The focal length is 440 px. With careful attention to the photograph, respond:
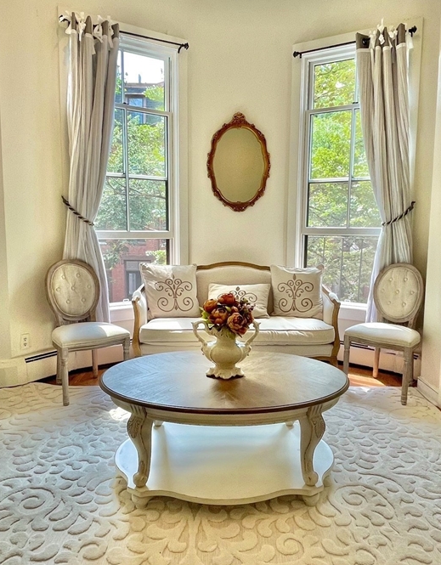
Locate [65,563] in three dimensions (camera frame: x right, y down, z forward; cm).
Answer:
(-58, 105, 167)

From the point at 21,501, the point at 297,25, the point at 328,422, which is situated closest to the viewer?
the point at 21,501

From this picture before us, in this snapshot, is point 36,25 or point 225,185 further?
point 225,185

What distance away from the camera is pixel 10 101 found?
332cm

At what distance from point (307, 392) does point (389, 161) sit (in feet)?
7.90

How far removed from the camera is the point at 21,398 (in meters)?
3.27

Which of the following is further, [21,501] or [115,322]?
[115,322]

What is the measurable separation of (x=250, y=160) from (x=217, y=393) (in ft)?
8.98

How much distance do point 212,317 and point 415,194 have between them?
244 centimetres

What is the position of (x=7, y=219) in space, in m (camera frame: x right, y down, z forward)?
(-1.62, -0.48, 3.39)

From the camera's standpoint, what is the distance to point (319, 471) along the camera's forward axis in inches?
83.3

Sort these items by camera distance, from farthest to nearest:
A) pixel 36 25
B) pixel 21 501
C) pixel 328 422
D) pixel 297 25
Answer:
pixel 297 25 → pixel 36 25 → pixel 328 422 → pixel 21 501

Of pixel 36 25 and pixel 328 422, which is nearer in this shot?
pixel 328 422

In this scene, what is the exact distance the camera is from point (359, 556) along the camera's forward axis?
5.56ft

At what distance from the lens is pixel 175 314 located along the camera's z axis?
377cm

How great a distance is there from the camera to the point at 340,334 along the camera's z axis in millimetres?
4203

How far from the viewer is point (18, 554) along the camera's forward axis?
5.65ft

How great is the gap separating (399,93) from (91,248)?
284 cm

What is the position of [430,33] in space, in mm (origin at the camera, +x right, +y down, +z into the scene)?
(1679, -1991, 3487)

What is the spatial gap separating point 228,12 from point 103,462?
3.88 m

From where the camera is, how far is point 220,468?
2132mm

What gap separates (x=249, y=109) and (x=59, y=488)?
348 cm

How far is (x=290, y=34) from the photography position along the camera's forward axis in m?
4.05
